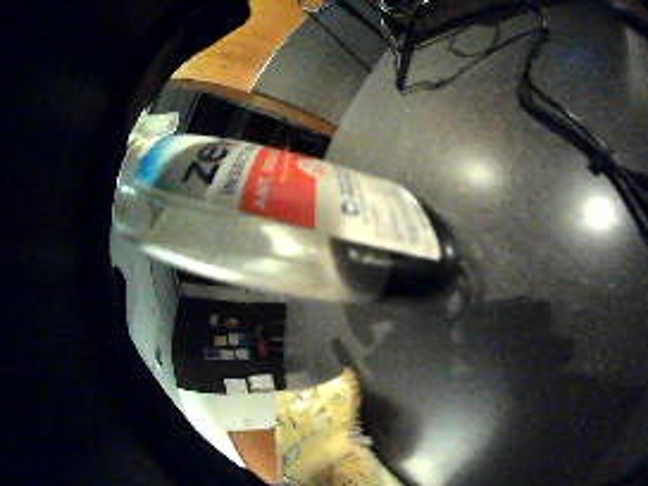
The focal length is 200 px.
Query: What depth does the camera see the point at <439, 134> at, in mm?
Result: It's roughly 133 mm from the lens.
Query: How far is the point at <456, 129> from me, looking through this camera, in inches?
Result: Looks like 4.6 in.
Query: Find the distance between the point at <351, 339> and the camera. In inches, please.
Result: The camera is 8.5 in from the point at <351, 339>.
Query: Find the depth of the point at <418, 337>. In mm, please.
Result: 133 mm, roughly.
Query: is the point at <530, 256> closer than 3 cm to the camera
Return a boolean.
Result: False
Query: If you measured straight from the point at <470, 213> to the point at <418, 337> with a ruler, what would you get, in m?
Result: Around 0.106 m.
